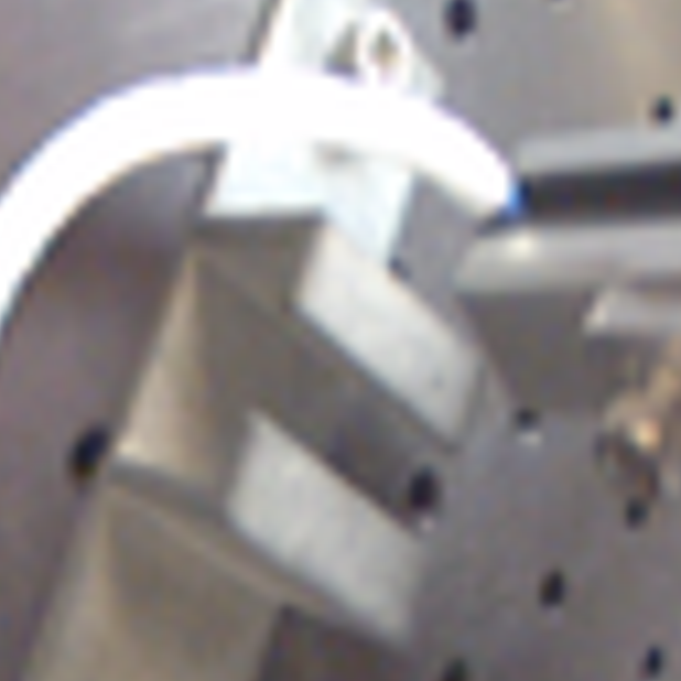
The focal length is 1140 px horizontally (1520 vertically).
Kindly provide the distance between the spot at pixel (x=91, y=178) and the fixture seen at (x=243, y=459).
3.0 cm
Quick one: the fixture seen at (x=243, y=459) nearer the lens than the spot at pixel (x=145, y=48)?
Yes
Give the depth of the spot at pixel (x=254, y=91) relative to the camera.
13.2 cm
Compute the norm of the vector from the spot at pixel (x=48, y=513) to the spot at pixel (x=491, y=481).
7.6 cm
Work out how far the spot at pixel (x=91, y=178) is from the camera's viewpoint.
12.4 cm
